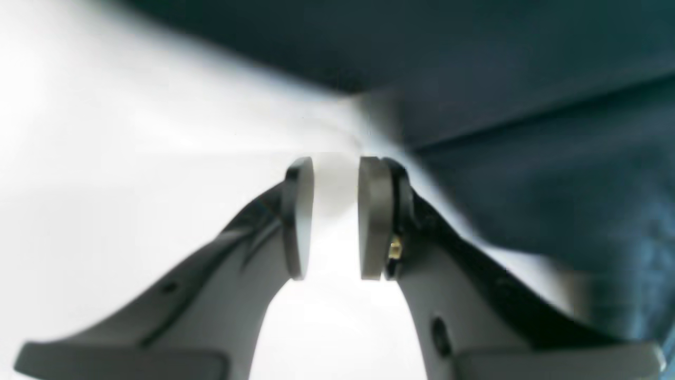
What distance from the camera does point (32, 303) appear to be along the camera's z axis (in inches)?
5.32

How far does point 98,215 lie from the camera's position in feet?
0.42

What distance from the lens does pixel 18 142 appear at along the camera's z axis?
11.3 centimetres

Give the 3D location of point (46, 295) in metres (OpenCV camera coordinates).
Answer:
(-0.143, 0.049, 0.135)

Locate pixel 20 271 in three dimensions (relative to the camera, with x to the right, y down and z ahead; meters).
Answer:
(-0.149, 0.036, 0.129)

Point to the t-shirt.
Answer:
(527, 106)

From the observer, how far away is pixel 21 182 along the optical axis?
11.9 centimetres

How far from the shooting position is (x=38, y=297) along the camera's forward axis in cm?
13.4

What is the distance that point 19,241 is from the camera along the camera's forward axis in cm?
12.5

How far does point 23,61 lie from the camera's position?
10.5cm

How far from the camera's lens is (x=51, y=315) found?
0.453 ft
